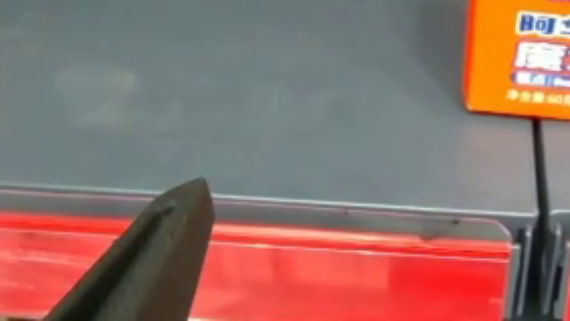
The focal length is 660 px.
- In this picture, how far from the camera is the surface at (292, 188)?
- 0.230m.
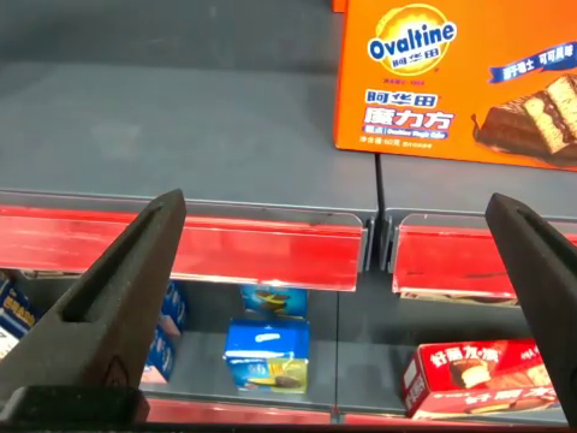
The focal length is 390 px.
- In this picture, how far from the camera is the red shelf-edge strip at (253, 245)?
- 0.223m.
